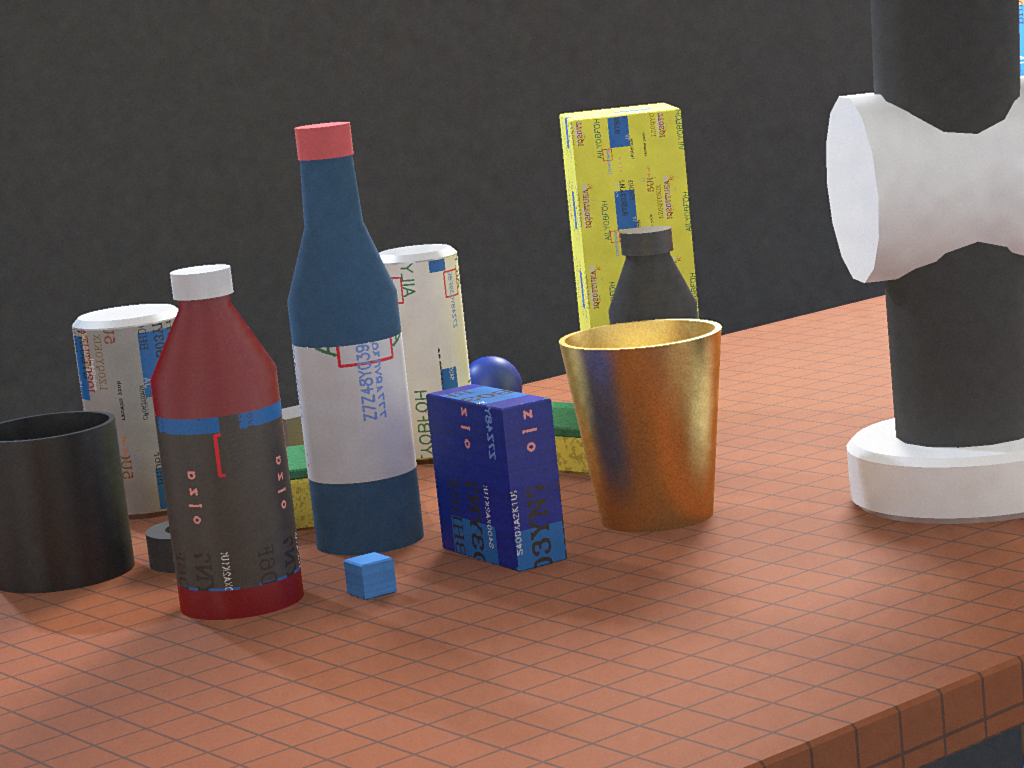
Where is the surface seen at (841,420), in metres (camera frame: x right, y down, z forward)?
(0.209, 0.023, 1.484)

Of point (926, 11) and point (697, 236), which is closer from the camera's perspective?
point (926, 11)

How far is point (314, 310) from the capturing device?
1.248 metres

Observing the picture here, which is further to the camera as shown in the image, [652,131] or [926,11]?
[652,131]

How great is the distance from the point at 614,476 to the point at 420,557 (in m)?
0.112

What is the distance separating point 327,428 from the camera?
1.260 m

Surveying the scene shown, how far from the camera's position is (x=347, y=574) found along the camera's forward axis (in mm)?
1187

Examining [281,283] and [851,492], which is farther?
[281,283]

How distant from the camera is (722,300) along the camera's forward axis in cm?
228.2

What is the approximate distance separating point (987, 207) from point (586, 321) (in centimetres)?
37.1

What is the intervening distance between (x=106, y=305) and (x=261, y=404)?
0.732 meters

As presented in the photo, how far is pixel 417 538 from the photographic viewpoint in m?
1.285

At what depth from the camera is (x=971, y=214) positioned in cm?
118.8

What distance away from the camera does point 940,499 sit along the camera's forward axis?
120.2cm

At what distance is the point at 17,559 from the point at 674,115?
0.494 metres

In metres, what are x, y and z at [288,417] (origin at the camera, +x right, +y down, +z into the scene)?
(-0.143, 0.021, 1.496)

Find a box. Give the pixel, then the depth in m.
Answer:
(497, 476), 1.200 m

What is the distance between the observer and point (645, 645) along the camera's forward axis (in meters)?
1.053
